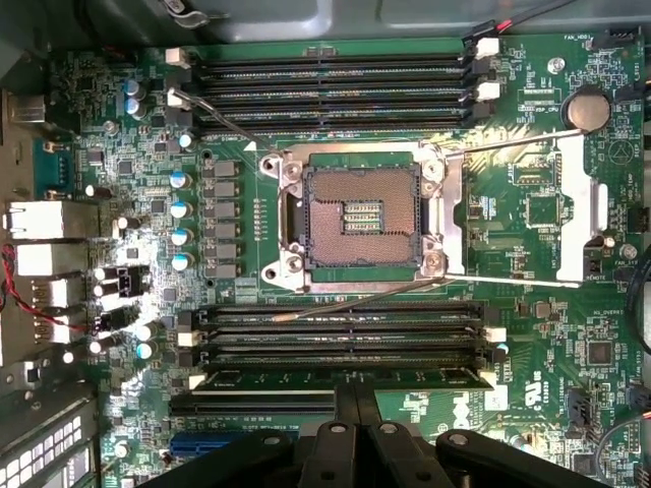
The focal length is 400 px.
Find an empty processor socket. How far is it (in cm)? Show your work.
Location: (363, 216)
Opposite edges: (307, 217), (418, 217)
Size in pixels = 418 - 307 = 111 px
Real size: about 5.6 cm
Distance from the camera = focal length * real size / size in pixels = 400 * 5.6 / 111 = 20.2 cm
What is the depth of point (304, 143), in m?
0.205
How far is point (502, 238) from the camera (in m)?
0.204
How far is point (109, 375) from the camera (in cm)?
21.2
